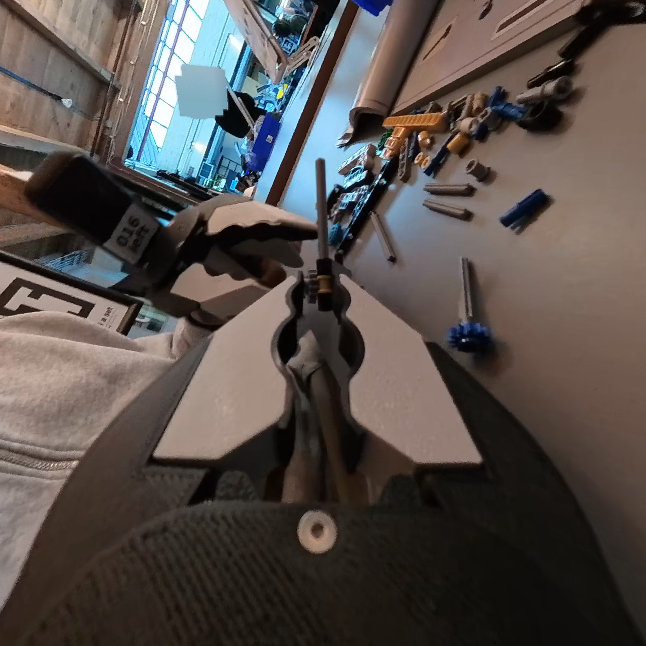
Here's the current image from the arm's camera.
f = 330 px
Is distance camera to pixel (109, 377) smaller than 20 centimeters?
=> no
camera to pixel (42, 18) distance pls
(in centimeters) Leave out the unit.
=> 307.9
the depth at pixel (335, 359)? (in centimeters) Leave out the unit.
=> 23.0
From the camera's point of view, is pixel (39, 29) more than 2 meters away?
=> yes
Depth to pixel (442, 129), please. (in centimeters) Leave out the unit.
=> 19.0
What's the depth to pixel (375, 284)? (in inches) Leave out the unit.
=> 8.2
